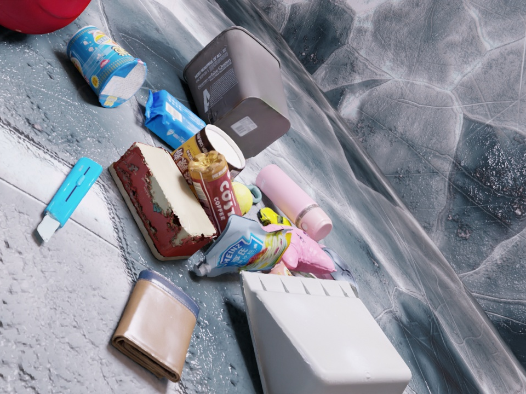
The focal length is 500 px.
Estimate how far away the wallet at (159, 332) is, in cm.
57.3
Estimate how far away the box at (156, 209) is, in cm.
71.6
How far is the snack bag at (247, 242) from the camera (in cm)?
76.7
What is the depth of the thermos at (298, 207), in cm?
108.7
